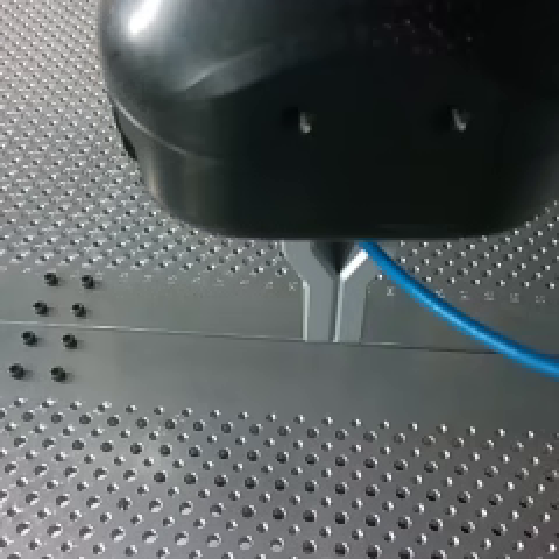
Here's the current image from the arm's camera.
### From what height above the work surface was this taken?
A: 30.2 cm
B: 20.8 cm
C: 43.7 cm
C

